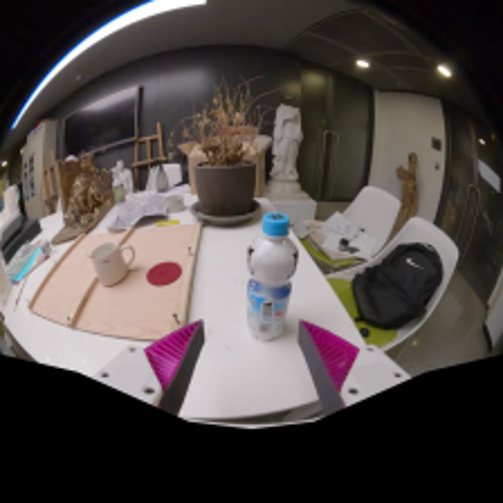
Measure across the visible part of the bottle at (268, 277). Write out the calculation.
Physical size ≈ 4.7 cm
Edge pixels: (252, 277), (290, 277)
Size in the image = 290 − 252 = 38 px
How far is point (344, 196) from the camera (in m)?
3.472
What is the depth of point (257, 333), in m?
0.290
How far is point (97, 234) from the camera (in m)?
0.609
